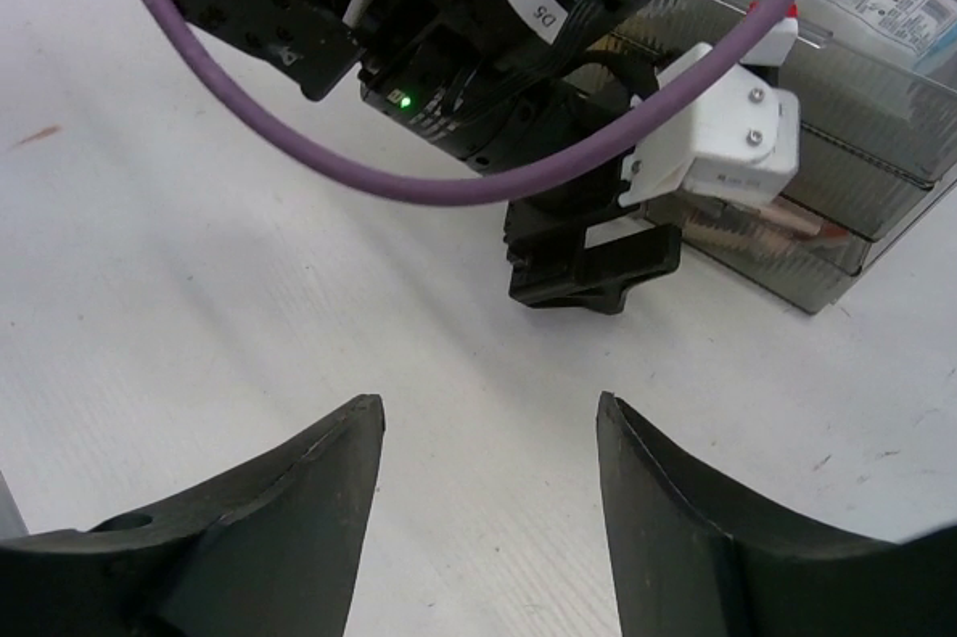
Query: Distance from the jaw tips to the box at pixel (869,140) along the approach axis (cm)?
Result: 20.7 centimetres
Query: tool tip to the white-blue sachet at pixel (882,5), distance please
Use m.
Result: 0.320 metres
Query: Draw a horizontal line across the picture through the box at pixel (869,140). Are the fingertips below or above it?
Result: below
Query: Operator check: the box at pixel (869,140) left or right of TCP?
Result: right
